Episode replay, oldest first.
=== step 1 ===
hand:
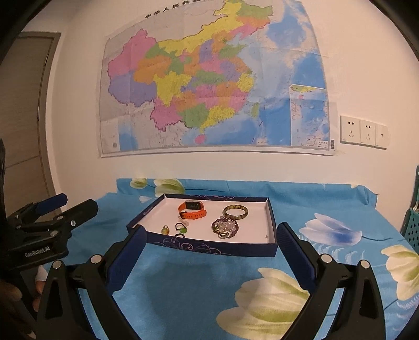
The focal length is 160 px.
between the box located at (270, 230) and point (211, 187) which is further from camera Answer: Point (211, 187)
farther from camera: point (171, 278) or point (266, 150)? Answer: Point (266, 150)
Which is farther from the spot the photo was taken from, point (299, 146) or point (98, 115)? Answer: Point (98, 115)
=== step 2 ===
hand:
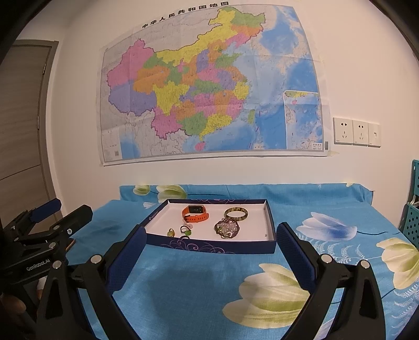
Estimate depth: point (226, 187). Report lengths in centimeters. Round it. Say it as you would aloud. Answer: Fifty-two centimetres
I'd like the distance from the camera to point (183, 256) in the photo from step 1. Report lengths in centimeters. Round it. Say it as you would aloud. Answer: Twenty-six centimetres
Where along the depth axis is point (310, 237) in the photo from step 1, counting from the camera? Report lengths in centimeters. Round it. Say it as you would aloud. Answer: Twenty-six centimetres
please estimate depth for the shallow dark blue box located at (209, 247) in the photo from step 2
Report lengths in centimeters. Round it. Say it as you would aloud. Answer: Twenty-eight centimetres
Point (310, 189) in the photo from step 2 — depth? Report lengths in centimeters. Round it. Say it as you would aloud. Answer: Forty-five centimetres
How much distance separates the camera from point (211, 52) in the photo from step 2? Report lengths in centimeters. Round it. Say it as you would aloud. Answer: Forty-one centimetres
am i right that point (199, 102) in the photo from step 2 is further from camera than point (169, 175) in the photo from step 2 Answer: No
